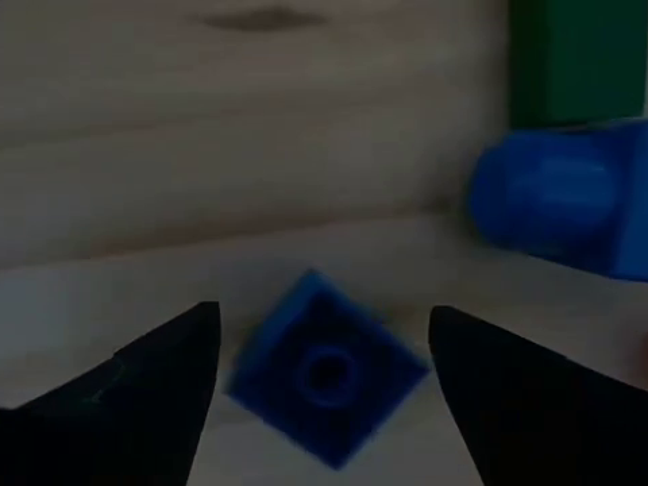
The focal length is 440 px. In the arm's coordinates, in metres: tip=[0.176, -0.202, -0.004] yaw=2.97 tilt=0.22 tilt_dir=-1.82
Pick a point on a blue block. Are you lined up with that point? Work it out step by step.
Blue block: pixel (328, 371)
Spot straight below the gripper: (330, 319)
Error right in the picture: about -0.002 m
Error up in the picture: about -0.007 m
Picture right, in the arm's axes = (cos(yaw), sin(yaw)) = (cos(2.97), sin(2.97)) = (-0.985, 0.171)
Picture up, in the arm's axes = (-sin(yaw), cos(yaw)) = (-0.171, -0.985)
Move = error right * picture right + error up * picture up = -0.002 * (-0.985, 0.171) + (-0.007) * (-0.171, -0.985) = (0.003, 0.007) m
Goal = tip + move = (0.176, -0.202) + (0.003, 0.007) = (0.179, -0.195) m
Length of the move = sqrt(0.003^2 + 0.007^2) = 0.008 m
Lined up (within 0.02 m)? 0.008 < 0.02, so yes
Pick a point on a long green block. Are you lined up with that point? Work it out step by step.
Long green block: pixel (577, 38)
Spot straight below the gripper: (330, 319)
Error right in the picture: about 0.053 m
Error up in the picture: about 0.066 m
Picture right, in the arm's axes = (cos(yaw), sin(yaw)) = (cos(2.97), sin(2.97)) = (-0.985, 0.171)
Picture up, in the arm's axes = (-sin(yaw), cos(yaw)) = (-0.171, -0.985)
Move = error right * picture right + error up * picture up = 0.053 * (-0.985, 0.171) + 0.066 * (-0.171, -0.985) = (-0.063, -0.056) m
Goal = tip + move = (0.176, -0.202) + (-0.063, -0.056) = (0.113, -0.258) m
Length of the move = sqrt((-0.063)^2 + (-0.056)^2) = 0.084 m
Lined up (within 0.02 m)? 0.084 >= 0.02, so no
